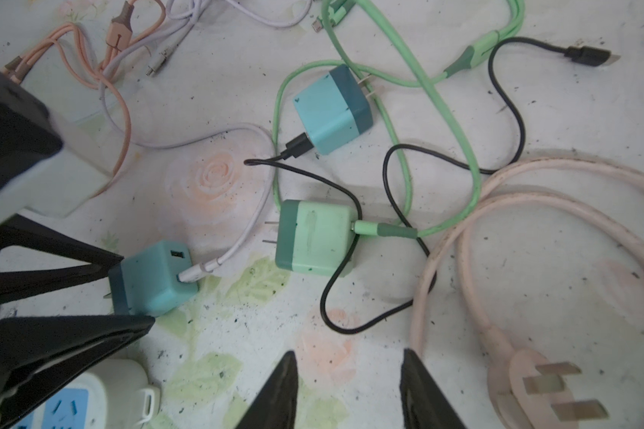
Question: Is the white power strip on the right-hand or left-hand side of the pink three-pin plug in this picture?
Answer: Left.

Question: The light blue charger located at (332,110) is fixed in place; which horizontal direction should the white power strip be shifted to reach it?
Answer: Right.

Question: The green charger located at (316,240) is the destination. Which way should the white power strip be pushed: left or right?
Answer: Right.

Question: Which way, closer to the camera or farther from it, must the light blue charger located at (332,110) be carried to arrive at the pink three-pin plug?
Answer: Closer.

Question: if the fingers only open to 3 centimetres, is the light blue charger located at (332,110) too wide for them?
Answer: Yep.

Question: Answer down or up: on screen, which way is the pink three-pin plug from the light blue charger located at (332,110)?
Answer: Down.

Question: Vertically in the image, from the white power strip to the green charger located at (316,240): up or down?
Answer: Up.

